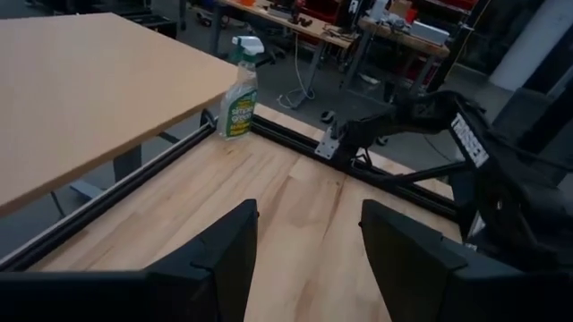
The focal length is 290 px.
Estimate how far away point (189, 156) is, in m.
0.72
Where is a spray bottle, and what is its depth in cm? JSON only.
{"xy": [239, 98], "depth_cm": 75.1}
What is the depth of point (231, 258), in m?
0.07
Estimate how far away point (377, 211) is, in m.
0.09
